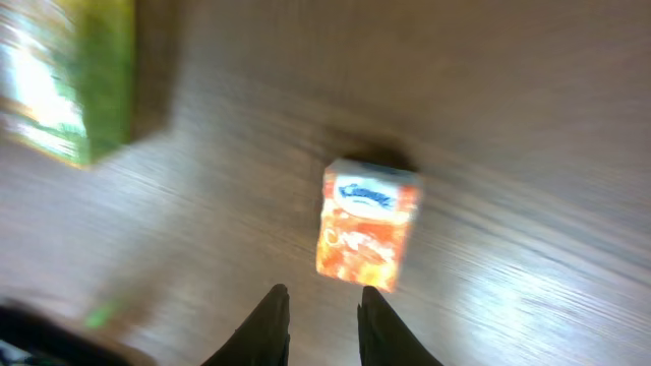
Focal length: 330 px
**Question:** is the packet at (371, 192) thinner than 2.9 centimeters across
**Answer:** No.

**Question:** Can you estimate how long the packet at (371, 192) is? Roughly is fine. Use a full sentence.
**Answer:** Tip to tip, the packet at (371, 192) measures about 7 centimeters.

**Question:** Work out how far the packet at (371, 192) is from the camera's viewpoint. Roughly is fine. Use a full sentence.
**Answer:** The packet at (371, 192) appears at a camera distance of 16 centimeters.

